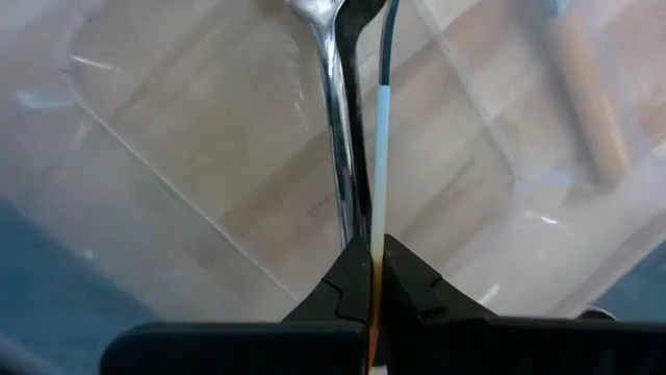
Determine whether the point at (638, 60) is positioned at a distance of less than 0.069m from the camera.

No

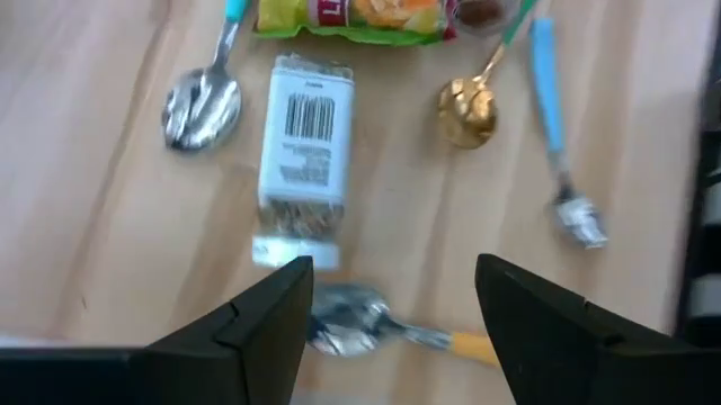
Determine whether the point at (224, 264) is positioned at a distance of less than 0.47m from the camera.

Yes

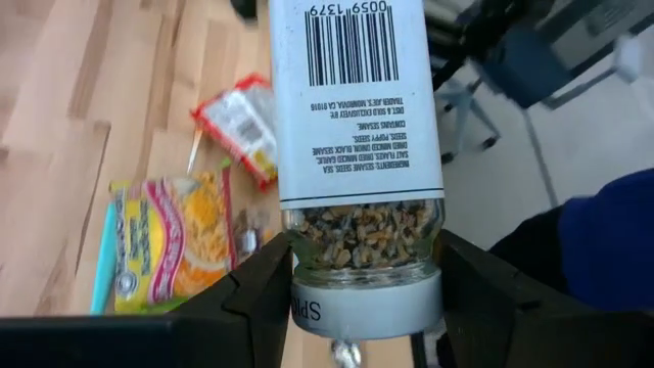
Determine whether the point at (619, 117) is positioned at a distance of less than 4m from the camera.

Yes

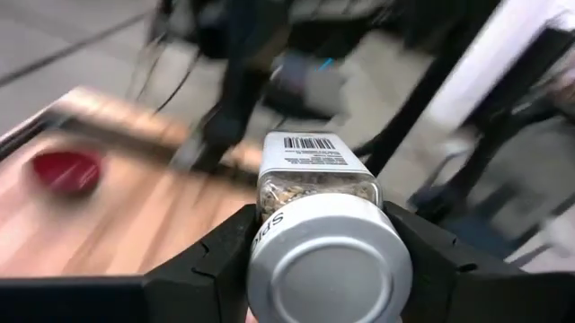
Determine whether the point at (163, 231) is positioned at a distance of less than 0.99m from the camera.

Yes

